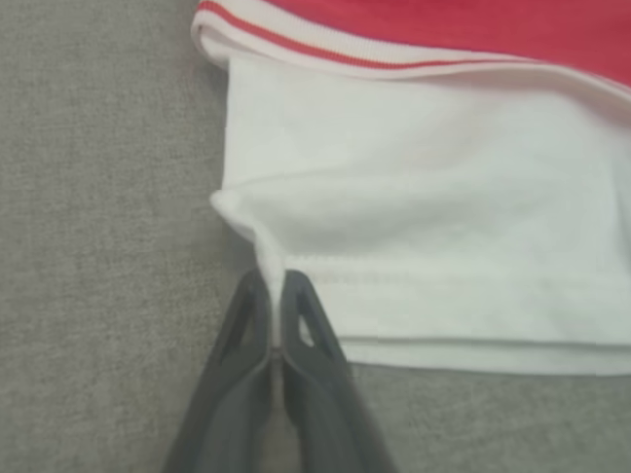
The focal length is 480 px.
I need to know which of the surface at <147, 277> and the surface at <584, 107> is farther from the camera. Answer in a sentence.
Ranking the surface at <147, 277> and the surface at <584, 107> by depth, the farther comes out as the surface at <584, 107>.
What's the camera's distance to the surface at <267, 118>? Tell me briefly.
The scene depth at the surface at <267, 118> is 12.9 cm.
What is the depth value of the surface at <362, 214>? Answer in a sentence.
The surface at <362, 214> has a depth from the camera of 10.7 cm.
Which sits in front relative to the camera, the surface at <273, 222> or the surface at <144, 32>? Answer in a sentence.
Of the surface at <273, 222> and the surface at <144, 32>, nearest the camera position is the surface at <273, 222>.
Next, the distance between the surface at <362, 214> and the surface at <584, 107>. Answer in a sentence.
The Euclidean distance from the surface at <362, 214> to the surface at <584, 107> measures 8.0 cm.
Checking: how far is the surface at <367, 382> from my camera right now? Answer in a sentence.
Measured from the camera, the surface at <367, 382> is 10.3 cm away.
